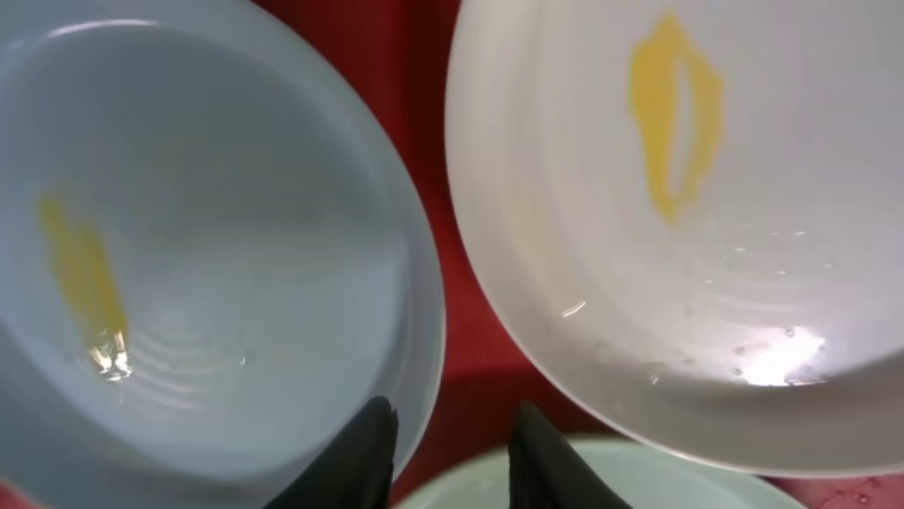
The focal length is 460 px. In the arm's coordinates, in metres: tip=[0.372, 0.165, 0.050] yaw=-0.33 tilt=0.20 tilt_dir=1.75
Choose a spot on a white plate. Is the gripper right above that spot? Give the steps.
White plate: at (701, 308)
Where the gripper would land: (465, 318)
Offset right in the picture ≈ 0.070 m
Offset up in the picture ≈ 0.007 m
Picture right, in the arm's axes = (cos(yaw), sin(yaw)) = (cos(-0.33), sin(-0.33)) = (0.946, -0.324)
Picture up, in the arm's axes = (-sin(yaw), cos(yaw)) = (0.324, 0.946)
Move = offset right · picture right + offset up · picture up = 0.070 · (0.946, -0.324) + 0.007 · (0.324, 0.946) = (0.068, -0.016) m
New position = tip + move = (0.372, 0.165) + (0.068, -0.016) = (0.440, 0.149) m
Distance to move = √(0.068² + (-0.016)²) = 0.070 m
Lined up (within 0.02 m)? 0.070 ≥ 0.02, so no
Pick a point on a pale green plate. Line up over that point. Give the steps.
Pale green plate: at (657, 481)
Where the gripper would land: (465, 318)
Offset right in the picture ≈ 0.067 m
Offset up in the picture ≈ -0.056 m
Picture right, in the arm's axes = (cos(yaw), sin(yaw)) = (cos(-0.33), sin(-0.33)) = (0.946, -0.324)
Picture up, in the arm's axes = (-sin(yaw), cos(yaw)) = (0.324, 0.946)
Move = offset right · picture right + offset up · picture up = 0.067 · (0.946, -0.324) + (-0.056) · (0.324, 0.946) = (0.045, -0.075) m
New position = tip + move = (0.372, 0.165) + (0.045, -0.075) = (0.417, 0.090) m
Distance to move = √(0.045² + (-0.075)²) = 0.087 m
Lined up already (within 0.02 m)? 0.087 ≥ 0.02, so no
